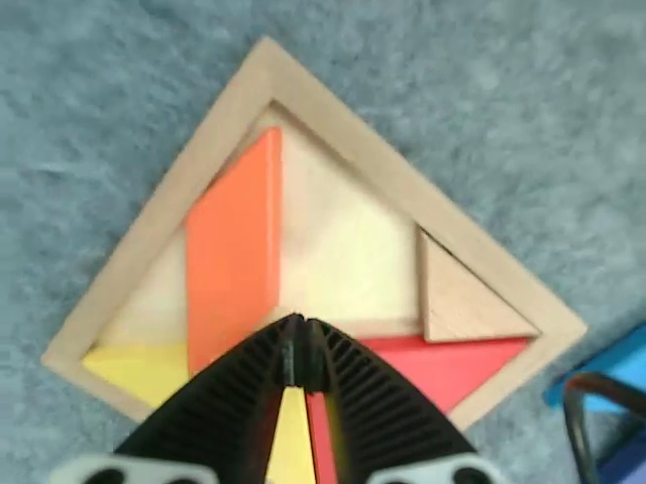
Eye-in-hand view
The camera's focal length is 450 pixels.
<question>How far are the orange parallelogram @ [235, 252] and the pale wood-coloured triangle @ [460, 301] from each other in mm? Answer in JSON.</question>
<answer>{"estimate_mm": 66}</answer>
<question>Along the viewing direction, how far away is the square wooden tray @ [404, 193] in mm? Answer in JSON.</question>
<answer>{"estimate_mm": 122}</answer>
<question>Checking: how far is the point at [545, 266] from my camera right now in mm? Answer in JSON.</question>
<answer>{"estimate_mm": 137}</answer>
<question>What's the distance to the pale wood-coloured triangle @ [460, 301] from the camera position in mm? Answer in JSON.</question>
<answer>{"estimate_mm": 132}</answer>
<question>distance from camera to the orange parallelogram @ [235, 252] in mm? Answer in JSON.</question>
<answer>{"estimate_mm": 129}</answer>
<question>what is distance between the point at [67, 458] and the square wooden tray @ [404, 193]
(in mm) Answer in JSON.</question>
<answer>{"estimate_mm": 157}</answer>
